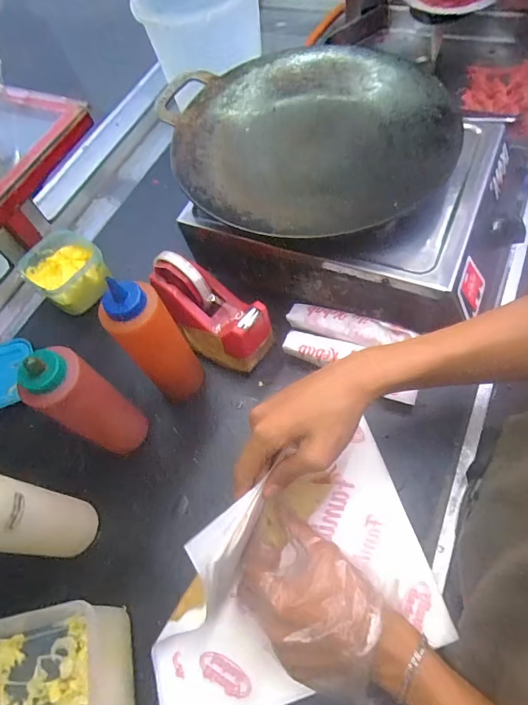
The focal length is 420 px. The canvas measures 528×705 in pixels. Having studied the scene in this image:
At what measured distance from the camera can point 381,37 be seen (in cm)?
75.3

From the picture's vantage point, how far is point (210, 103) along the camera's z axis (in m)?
0.53

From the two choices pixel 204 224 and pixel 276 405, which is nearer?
pixel 276 405

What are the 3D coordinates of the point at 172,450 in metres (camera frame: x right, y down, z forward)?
(-0.111, 0.120, 0.517)

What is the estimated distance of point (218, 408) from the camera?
524 mm

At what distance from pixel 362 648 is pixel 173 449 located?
0.29 m

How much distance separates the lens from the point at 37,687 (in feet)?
1.34

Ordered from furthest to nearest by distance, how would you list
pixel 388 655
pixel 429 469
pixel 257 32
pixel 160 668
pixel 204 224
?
pixel 257 32 > pixel 204 224 > pixel 429 469 > pixel 160 668 > pixel 388 655

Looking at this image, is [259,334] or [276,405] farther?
[259,334]

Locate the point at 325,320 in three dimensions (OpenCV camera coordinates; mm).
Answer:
(76, -40, 524)

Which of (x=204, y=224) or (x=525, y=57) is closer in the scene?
(x=204, y=224)

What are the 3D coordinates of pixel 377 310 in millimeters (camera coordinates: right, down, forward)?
(135, -50, 503)

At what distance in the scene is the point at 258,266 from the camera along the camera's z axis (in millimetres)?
530

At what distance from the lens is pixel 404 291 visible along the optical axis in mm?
459

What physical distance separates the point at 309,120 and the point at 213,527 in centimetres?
46.2

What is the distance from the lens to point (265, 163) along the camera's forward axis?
49.8 centimetres

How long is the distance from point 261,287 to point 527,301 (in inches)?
11.95

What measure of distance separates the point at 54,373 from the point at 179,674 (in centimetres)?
30.8

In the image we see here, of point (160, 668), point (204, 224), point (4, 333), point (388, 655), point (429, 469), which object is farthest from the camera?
point (4, 333)

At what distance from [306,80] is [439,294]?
1.167 feet

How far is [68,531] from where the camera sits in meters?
0.43

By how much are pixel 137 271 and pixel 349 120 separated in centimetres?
43.4

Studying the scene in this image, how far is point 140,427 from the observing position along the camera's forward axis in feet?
1.60
